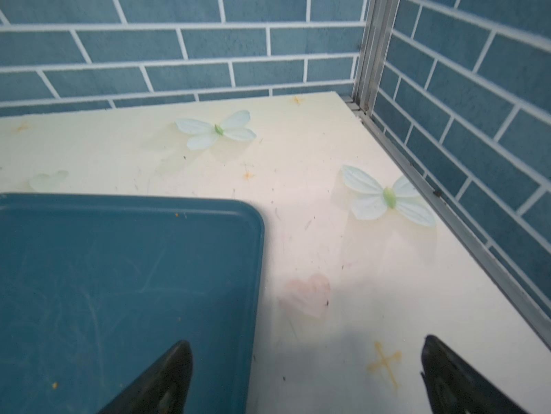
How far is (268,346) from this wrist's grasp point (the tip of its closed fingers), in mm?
71

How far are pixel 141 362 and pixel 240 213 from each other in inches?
4.77

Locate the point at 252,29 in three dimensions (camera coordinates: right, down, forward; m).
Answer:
(-0.031, -0.244, 0.361)

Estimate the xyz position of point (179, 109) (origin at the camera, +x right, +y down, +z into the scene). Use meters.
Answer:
(-0.141, -0.136, 0.379)

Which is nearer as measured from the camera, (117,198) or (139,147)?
(117,198)

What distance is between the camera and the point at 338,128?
33.5 cm

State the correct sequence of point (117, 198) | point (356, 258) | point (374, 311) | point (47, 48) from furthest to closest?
1. point (47, 48)
2. point (117, 198)
3. point (356, 258)
4. point (374, 311)

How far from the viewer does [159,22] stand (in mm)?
343

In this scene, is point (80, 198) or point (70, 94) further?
point (70, 94)

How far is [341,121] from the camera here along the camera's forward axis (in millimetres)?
349

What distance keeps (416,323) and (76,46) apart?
0.489m

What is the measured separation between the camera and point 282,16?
1.166ft

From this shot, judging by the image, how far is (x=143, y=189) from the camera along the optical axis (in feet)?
0.852

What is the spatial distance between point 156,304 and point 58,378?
0.056 metres

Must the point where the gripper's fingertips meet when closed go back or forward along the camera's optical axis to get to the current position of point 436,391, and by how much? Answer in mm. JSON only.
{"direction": "back", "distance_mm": 18}

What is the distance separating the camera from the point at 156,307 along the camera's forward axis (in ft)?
0.552

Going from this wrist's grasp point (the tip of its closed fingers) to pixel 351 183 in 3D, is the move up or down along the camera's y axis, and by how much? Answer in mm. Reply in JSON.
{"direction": "up", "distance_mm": 79}

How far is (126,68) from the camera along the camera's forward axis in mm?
372

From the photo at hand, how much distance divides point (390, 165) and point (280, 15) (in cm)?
26.5

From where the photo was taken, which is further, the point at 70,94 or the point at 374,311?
the point at 70,94

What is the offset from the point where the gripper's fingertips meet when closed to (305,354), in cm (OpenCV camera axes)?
(1.0, 3.6, 5.7)

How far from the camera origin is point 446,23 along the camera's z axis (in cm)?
26.5

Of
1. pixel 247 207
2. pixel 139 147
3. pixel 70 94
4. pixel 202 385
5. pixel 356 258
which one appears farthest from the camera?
pixel 70 94

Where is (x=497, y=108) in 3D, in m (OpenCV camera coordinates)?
(0.227, -0.095, 0.216)

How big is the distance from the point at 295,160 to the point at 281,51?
0.206 metres

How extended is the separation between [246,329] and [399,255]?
139 mm

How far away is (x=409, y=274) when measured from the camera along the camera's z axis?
181mm
